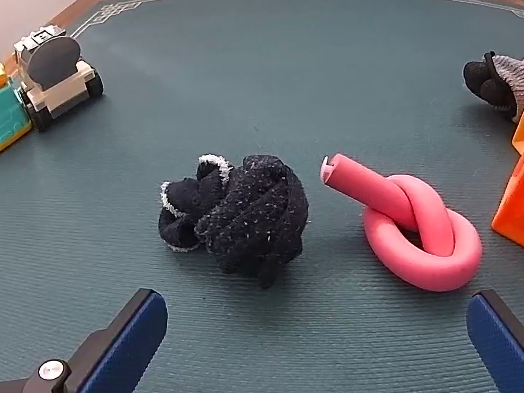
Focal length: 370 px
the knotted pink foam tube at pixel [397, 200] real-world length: 8 centimetres.
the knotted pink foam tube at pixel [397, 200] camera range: 16 centimetres.
